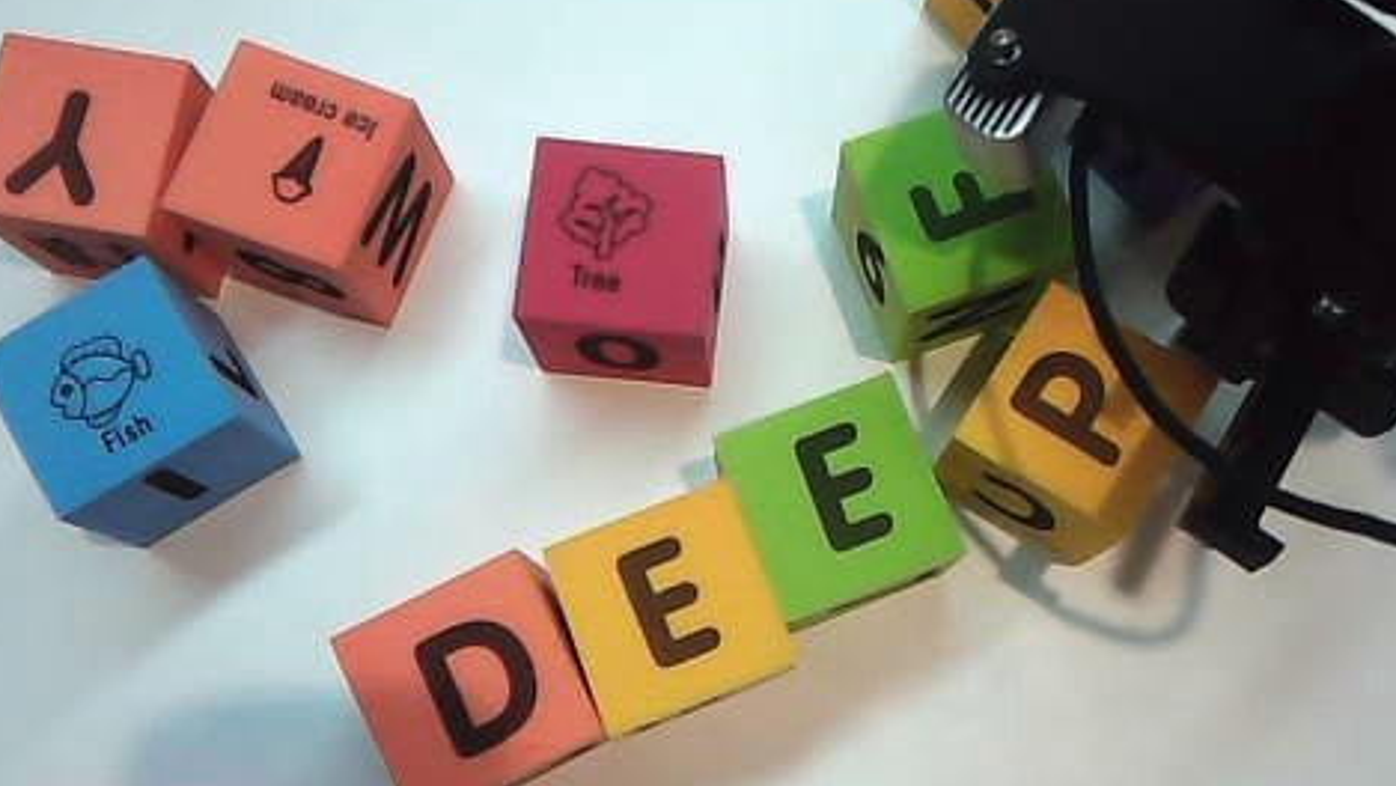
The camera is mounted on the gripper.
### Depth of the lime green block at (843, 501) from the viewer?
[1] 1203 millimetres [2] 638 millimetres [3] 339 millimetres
[3] 339 millimetres

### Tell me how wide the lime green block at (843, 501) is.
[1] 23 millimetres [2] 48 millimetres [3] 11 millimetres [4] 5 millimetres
[2] 48 millimetres

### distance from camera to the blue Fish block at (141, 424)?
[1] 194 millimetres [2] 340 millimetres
[2] 340 millimetres

